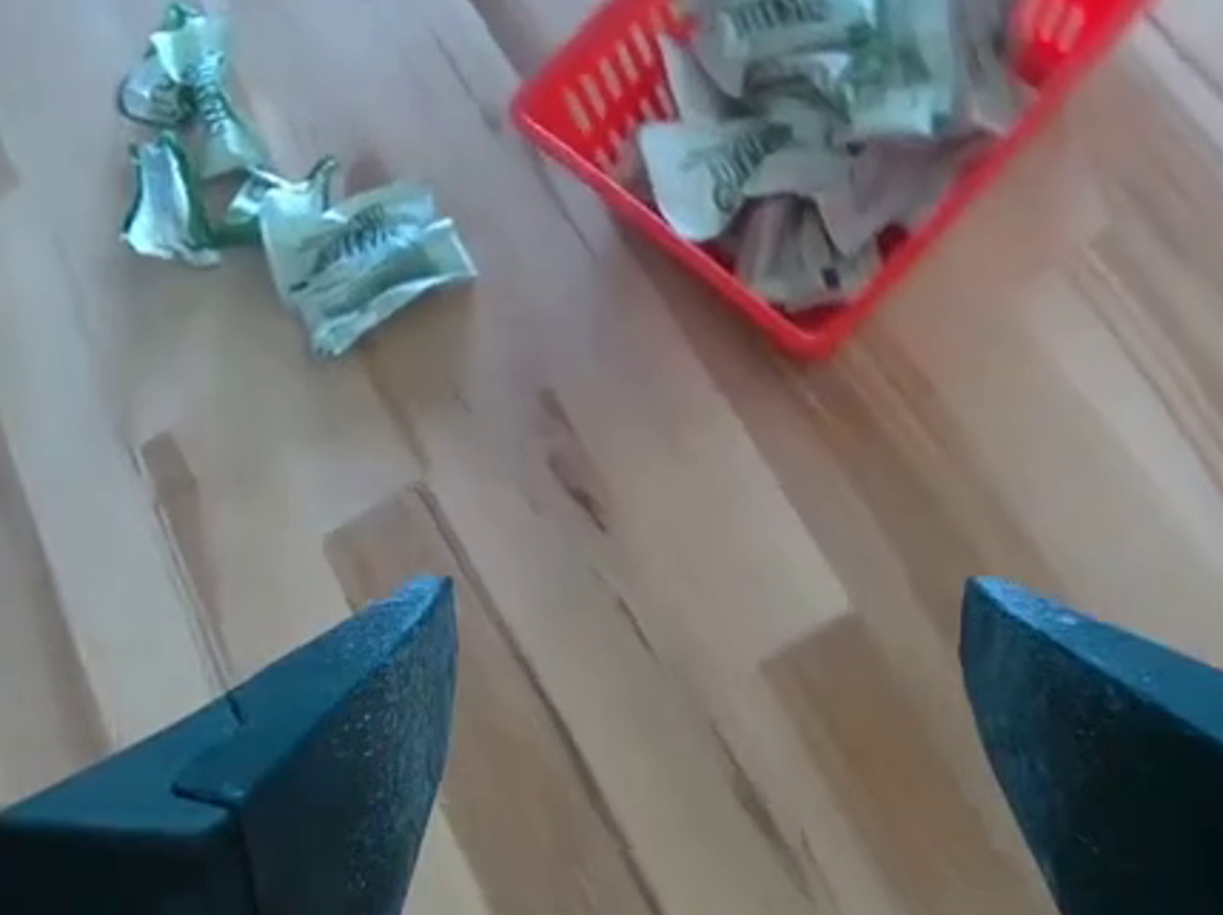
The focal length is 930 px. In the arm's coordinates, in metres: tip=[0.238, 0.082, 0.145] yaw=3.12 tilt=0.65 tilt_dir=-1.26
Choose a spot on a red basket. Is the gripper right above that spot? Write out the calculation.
Red basket: at (597, 92)
Going straight down, the gripper lands at: (811, 656)
Error right in the picture ~ -0.052 m
Error up in the picture ~ 0.160 m
Picture right, in the arm's axes = (cos(yaw), sin(yaw)) = (cos(3.12), sin(3.12)) = (-1.000, 0.022)
Picture up, in the arm's axes = (-sin(yaw), cos(yaw)) = (-0.022, -1.000)
Move = error right * picture right + error up * picture up = -0.052 * (-1.000, 0.022) + 0.160 * (-0.022, -1.000) = (0.048, -0.161) m
Target = tip + move = (0.238, 0.082) + (0.048, -0.161) = (0.286, -0.079) m
Distance to move = sqrt(0.048**2 + (-0.161)**2) = 0.168 m
Lined up (within 0.02 m)? 0.168 >= 0.02, so no
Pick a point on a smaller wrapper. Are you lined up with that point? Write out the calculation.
Smaller wrapper: at (166, 220)
Going straight down, the gripper lands at: (811, 656)
Error right in the picture ~ -0.215 m
Error up in the picture ~ 0.149 m
Picture right, in the arm's axes = (cos(yaw), sin(yaw)) = (cos(3.12), sin(3.12)) = (-1.000, 0.022)
Picture up, in the arm's axes = (-sin(yaw), cos(yaw)) = (-0.022, -1.000)
Move = error right * picture right + error up * picture up = -0.215 * (-1.000, 0.022) + 0.149 * (-0.022, -1.000) = (0.212, -0.154) m
Target = tip + move = (0.238, 0.082) + (0.212, -0.154) = (0.450, -0.072) m
Distance to move = sqrt(0.212**2 + (-0.154)**2) = 0.262 m
Lined up (within 0.02 m)? 0.262 >= 0.02, so no
